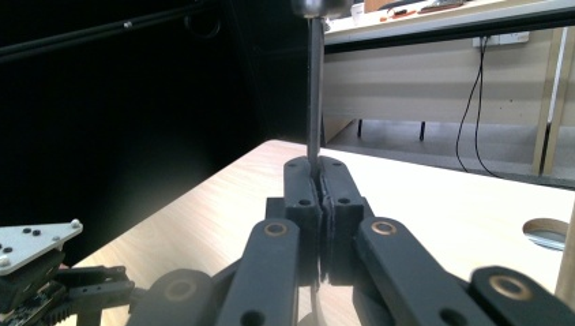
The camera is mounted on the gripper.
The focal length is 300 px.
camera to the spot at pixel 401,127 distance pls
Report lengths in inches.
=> 80.4 in
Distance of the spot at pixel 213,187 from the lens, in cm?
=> 60.0 cm
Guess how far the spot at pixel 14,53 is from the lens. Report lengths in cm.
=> 96.3 cm
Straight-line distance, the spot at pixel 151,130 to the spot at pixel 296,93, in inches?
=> 27.5 in
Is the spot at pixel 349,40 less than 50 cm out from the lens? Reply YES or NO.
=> NO
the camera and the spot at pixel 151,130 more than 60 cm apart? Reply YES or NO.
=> YES
